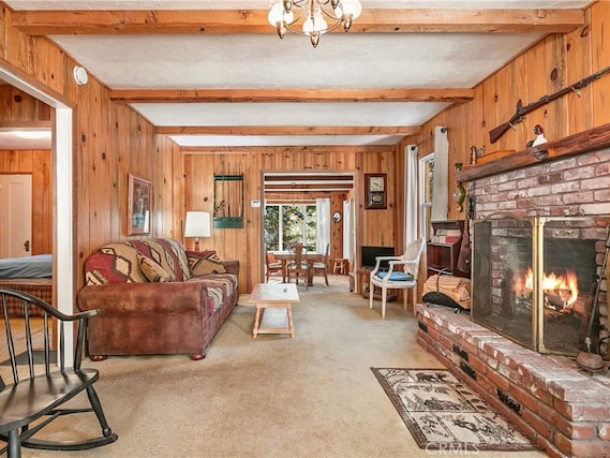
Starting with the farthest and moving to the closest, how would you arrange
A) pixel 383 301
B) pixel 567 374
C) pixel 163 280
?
pixel 383 301 → pixel 163 280 → pixel 567 374

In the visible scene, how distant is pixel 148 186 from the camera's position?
4.48 m

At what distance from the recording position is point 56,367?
2742mm

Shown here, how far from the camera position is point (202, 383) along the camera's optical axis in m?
2.43

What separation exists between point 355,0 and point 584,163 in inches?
63.5

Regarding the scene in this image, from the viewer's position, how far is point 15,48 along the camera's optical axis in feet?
7.30

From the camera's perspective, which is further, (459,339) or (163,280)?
(163,280)

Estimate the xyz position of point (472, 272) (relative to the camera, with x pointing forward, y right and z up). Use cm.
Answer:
(284, 133, -35)

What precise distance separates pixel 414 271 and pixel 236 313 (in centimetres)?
240

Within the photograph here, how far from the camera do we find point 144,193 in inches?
170

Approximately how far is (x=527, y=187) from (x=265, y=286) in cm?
275

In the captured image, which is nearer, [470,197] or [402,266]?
[470,197]

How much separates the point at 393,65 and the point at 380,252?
11.3 feet

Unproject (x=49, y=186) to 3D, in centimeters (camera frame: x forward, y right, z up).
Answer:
(571, -426, 72)

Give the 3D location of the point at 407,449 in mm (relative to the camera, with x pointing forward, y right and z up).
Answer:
(1720, 498, -1073)

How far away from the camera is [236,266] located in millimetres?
4939

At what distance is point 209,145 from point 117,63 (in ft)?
9.75

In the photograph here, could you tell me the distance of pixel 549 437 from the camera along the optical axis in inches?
67.7

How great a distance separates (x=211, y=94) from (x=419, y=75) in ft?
6.52

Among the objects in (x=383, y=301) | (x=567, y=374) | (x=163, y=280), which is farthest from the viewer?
(x=383, y=301)

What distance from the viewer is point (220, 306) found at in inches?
139

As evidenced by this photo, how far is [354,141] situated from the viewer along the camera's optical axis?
5.70m

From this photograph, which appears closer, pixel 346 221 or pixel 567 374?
pixel 567 374
